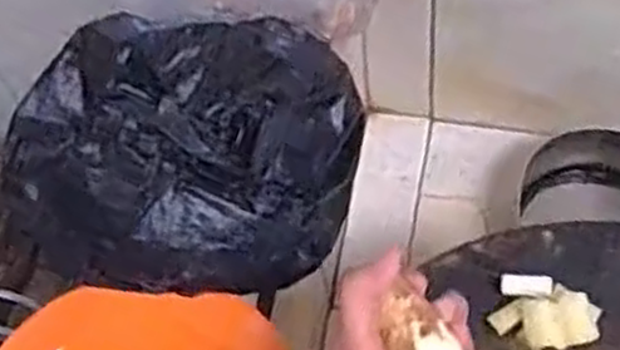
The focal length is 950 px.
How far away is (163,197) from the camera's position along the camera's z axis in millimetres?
595

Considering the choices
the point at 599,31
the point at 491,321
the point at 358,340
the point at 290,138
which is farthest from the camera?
the point at 599,31

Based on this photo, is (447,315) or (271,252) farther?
(271,252)

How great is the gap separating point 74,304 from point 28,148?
0.108m

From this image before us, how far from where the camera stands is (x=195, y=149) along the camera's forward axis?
1.976 feet

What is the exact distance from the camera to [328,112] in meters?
0.681

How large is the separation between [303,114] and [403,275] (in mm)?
239

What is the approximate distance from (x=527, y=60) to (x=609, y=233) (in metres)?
0.351

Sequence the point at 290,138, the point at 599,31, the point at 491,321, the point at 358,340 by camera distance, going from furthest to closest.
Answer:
the point at 599,31 → the point at 290,138 → the point at 491,321 → the point at 358,340

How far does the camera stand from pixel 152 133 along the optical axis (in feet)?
1.963

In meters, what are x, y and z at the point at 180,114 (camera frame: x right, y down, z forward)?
(-0.084, -0.039, 0.620)

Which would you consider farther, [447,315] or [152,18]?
[152,18]

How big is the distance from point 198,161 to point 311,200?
88mm

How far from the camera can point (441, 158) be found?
3.359ft

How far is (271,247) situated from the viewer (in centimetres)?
61.0

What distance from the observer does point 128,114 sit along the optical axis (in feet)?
1.961

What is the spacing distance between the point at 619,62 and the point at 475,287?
1.315ft

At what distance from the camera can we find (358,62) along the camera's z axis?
0.990 m

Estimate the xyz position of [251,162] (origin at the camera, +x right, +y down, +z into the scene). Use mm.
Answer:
(-37, -8, 604)

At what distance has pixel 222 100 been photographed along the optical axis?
64.3 centimetres

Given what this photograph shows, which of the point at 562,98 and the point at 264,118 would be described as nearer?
the point at 264,118

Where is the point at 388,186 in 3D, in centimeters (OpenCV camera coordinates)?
(8.3, 1.2, 100.2)

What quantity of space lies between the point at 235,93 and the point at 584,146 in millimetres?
410
